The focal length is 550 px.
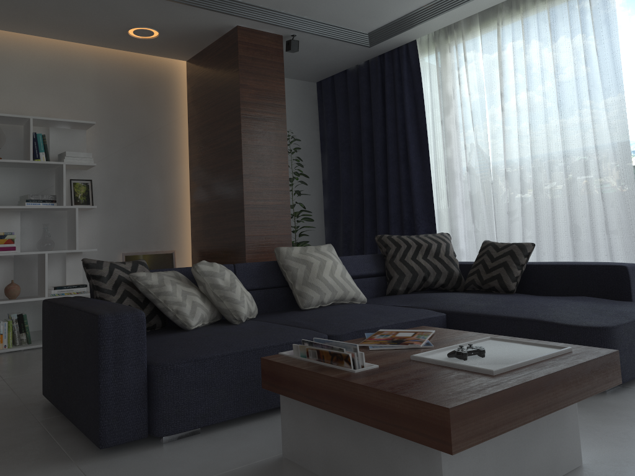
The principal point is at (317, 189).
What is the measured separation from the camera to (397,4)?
4.34 m

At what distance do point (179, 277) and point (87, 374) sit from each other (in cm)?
85

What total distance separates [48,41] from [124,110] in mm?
847

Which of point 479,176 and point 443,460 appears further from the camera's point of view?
point 479,176

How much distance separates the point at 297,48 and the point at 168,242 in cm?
219

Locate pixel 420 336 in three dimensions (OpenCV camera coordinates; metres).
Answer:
(0.38, 0.54, 2.00)

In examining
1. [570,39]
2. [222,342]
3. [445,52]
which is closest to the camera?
[222,342]

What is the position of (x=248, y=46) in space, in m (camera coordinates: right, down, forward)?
(-0.58, -1.21, 4.64)

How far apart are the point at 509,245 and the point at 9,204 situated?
3.89 meters

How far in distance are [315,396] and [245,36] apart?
3629mm

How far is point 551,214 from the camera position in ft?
13.6

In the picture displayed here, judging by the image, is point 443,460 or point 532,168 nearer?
point 443,460

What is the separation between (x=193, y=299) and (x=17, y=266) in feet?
8.29

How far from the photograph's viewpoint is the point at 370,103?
5.71m

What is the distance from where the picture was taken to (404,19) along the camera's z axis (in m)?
4.63

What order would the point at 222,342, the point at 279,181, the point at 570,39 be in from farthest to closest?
1. the point at 279,181
2. the point at 570,39
3. the point at 222,342

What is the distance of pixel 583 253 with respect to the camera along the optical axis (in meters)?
3.95

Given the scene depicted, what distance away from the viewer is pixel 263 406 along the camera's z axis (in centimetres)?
225

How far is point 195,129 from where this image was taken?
5227mm

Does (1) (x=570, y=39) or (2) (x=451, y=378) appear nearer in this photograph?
(2) (x=451, y=378)

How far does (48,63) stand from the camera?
15.6 feet

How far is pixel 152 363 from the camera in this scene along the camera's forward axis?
2.07 m

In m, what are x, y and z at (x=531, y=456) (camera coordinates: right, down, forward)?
(0.60, 0.75, 1.53)
